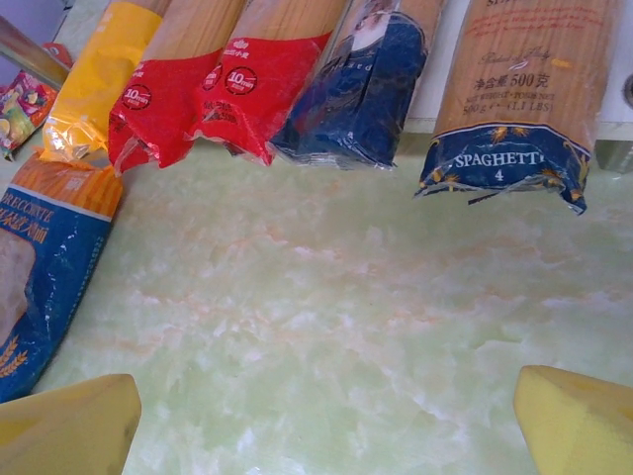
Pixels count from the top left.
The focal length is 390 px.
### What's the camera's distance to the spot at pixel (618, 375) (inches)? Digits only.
8.2

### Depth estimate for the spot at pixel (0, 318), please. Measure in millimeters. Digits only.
355

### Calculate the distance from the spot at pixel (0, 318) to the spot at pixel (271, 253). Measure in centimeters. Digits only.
26.7

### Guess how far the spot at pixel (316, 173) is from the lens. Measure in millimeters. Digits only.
330

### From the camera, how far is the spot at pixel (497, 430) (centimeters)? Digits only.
22.0

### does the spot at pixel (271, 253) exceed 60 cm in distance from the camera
Nope.

